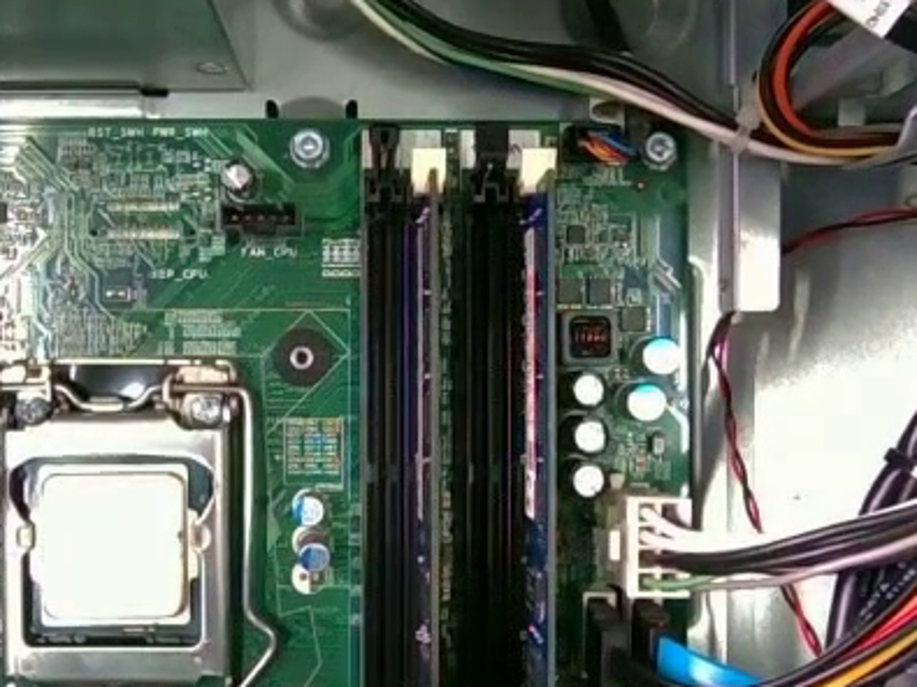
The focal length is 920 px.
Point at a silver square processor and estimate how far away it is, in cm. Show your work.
Pixel: (112, 562)
Edges: (112, 465), (112, 625)
Apparent span = 625 − 465 = 160 px
True span ≈ 3.2 cm
Distance = focal length × true span / apparent span = 920 × 3.2 / 160 = 18.4 cm
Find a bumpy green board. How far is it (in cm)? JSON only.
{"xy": [87, 249], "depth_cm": 19.1}
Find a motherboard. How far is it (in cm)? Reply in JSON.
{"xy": [96, 469], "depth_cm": 18.6}
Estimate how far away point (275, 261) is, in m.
0.19
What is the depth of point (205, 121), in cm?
19.1
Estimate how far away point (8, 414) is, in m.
0.19
